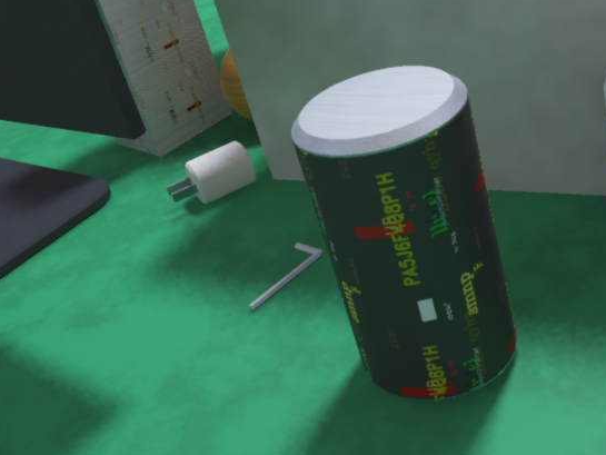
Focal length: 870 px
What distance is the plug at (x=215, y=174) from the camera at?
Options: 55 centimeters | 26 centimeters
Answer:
55 centimeters
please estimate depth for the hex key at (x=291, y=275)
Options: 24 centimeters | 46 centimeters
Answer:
46 centimeters
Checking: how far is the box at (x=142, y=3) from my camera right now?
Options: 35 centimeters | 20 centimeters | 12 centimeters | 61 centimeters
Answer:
61 centimeters
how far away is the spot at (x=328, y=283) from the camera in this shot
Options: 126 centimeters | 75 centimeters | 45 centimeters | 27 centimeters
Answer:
45 centimeters
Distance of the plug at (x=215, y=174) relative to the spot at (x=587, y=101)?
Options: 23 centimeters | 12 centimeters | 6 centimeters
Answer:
23 centimeters
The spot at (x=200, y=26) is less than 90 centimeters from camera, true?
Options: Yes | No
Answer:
Yes
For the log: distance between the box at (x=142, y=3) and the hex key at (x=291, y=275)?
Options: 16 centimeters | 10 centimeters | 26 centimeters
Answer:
26 centimeters
